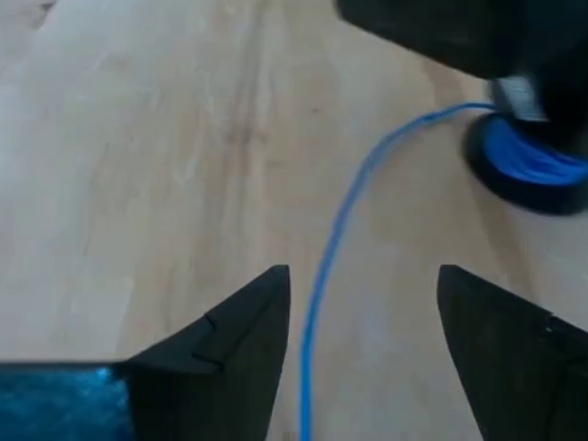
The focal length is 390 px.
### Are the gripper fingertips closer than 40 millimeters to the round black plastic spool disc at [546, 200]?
No

